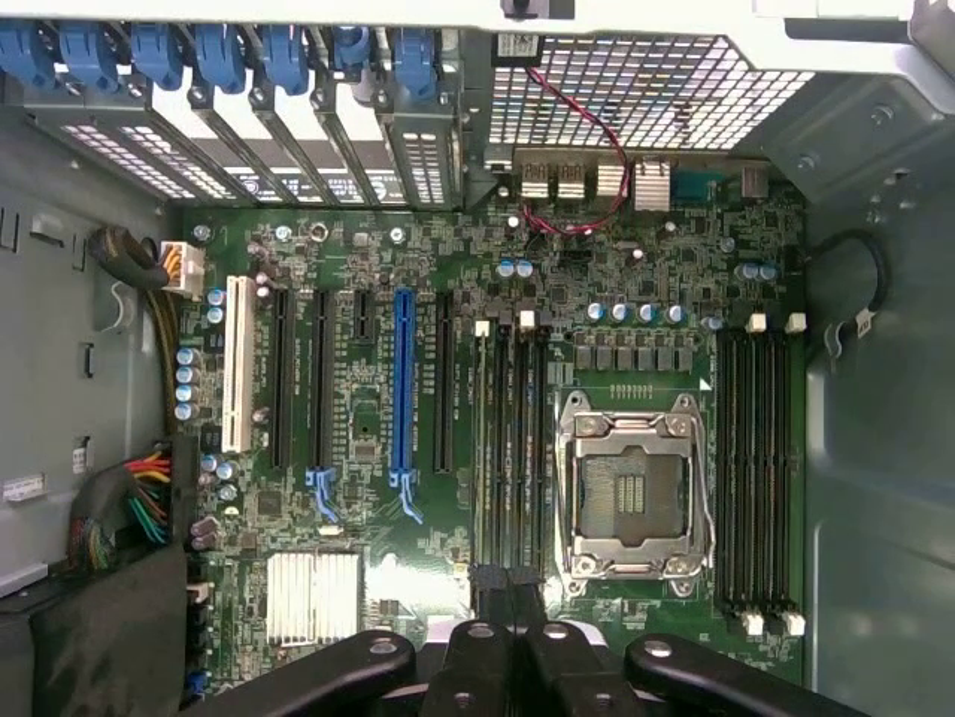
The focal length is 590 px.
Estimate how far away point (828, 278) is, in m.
0.288
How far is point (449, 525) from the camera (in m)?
0.299
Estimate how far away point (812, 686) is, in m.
0.294
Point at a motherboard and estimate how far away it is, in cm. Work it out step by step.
Location: (493, 433)
Edges: (200, 443), (803, 432)
Apparent span = √((803 - 200)² + (443 - 432)²) = 603 px
Physical span ≈ 30.9 cm
Depth = focal length × physical span / apparent span = 590 × 30.9 / 603 = 30.2 cm
